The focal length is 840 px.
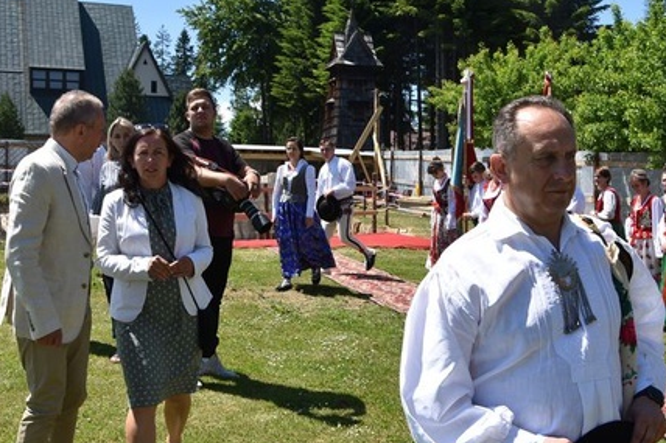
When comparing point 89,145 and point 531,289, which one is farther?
point 89,145

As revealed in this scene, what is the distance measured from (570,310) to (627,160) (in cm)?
2240

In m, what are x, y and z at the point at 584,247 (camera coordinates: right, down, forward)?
(0.72, 0.08, 2.38)

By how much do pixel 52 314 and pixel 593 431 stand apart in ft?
9.03

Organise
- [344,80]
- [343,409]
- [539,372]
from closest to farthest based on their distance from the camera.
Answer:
[539,372]
[343,409]
[344,80]

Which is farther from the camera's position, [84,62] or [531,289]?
[84,62]

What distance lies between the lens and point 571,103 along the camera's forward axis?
29275 mm

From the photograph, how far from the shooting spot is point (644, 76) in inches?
811

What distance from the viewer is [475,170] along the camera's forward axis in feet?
43.6

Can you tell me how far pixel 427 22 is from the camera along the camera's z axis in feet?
161

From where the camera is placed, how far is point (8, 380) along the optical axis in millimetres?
6961

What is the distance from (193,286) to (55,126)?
108 centimetres

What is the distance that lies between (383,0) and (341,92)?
897 centimetres

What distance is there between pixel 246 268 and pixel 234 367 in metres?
6.23

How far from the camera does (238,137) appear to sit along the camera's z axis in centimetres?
6862

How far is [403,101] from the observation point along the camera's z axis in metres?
56.6

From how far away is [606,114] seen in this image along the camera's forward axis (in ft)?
76.6

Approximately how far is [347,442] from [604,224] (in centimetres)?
348

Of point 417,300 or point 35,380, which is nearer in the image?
point 417,300

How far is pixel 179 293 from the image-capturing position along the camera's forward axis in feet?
14.7

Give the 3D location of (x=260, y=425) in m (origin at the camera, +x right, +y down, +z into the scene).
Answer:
(-0.50, 1.43, 5.94)

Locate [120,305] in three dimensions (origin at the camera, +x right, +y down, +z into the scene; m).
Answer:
(-1.08, 0.43, 4.35)

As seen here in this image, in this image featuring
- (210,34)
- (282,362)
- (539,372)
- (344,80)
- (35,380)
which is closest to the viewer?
(539,372)
